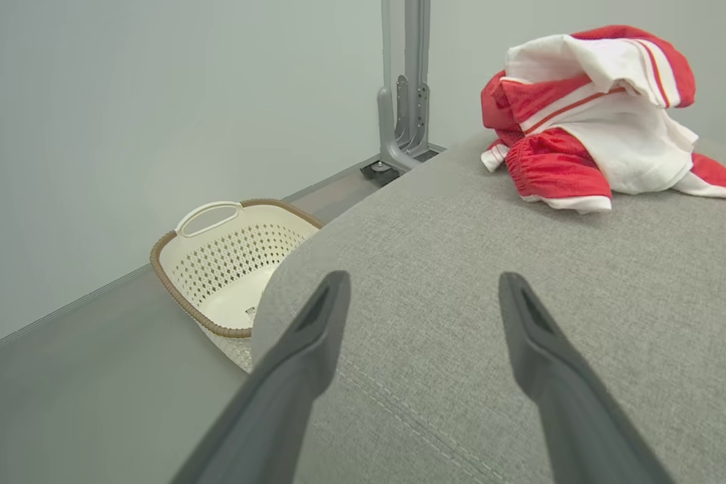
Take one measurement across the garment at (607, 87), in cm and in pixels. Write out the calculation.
True span ≈ 13.1 cm
Edge pixels: (603, 27), (616, 191)
Span in the image = √((616 - 603)² + (191 - 27)²) = 165 px
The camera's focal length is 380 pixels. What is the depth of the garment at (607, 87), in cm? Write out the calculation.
Depth = focal length × true span / span in the image = 380 × 13.1 / 165 = 30.2 cm
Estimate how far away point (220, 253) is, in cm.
59.7
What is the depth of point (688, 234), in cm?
25.8
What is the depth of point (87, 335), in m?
0.508
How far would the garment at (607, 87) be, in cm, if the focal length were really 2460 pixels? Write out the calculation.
Depth = focal length × true span / span in the image = 2460 × 13.1 / 165 = 195.3 cm
